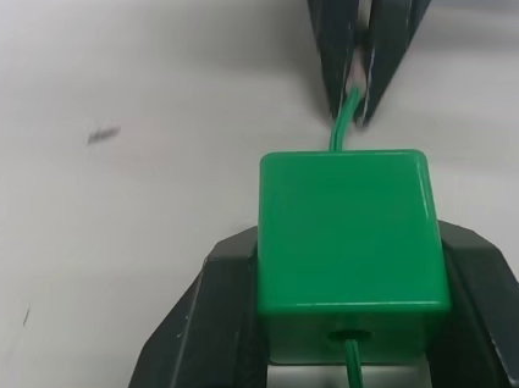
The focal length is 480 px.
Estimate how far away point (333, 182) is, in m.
0.08
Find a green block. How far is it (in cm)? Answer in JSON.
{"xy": [352, 267], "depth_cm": 7.2}
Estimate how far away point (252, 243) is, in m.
0.08
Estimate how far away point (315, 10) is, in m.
0.11
